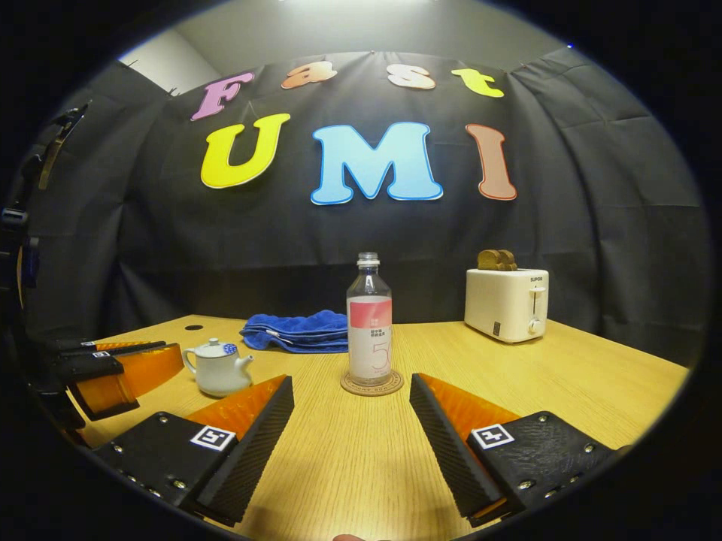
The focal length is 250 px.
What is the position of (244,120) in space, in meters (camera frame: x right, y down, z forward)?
(-0.445, -0.670, 0.690)

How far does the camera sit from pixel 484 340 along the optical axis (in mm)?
482

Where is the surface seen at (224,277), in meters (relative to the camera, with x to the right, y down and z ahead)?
(-0.441, 0.024, 0.697)

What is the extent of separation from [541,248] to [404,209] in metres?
0.493

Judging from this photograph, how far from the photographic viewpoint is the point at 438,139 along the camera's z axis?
677 mm

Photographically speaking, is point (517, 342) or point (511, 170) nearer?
point (517, 342)

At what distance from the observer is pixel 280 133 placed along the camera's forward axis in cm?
70.0

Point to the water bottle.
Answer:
[369, 323]

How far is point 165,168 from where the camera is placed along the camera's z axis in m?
0.707

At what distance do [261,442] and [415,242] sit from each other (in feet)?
2.165

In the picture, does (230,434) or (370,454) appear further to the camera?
(370,454)

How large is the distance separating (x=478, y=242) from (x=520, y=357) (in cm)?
42.3

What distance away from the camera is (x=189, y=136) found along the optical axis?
2.293 feet

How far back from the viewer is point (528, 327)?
408mm

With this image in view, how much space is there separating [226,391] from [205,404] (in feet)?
0.133

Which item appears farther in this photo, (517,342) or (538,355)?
(517,342)

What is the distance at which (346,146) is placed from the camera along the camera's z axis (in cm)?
69.0

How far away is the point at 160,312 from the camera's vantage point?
2.314 ft
